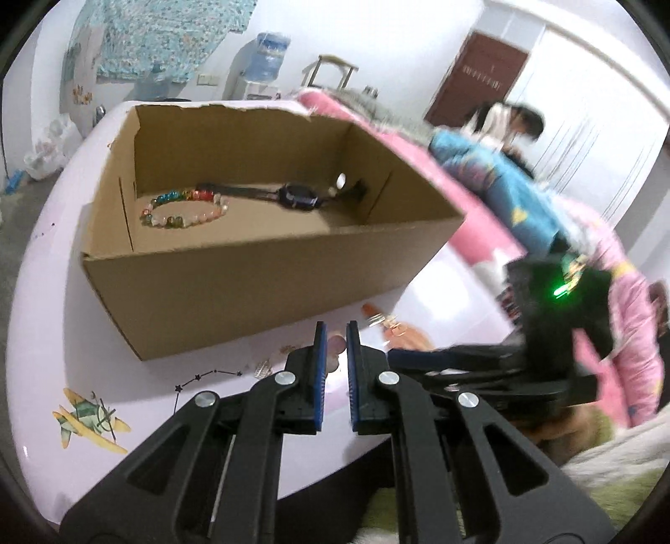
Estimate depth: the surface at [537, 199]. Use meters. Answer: 0.585 meters
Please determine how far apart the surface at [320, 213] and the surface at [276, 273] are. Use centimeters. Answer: 21.2 centimeters
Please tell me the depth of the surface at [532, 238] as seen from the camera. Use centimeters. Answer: 53.5 centimeters
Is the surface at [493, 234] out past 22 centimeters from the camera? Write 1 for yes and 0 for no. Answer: 1
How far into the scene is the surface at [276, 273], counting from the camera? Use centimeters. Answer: 13.7 centimeters
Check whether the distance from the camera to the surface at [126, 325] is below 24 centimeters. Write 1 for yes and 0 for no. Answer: 1
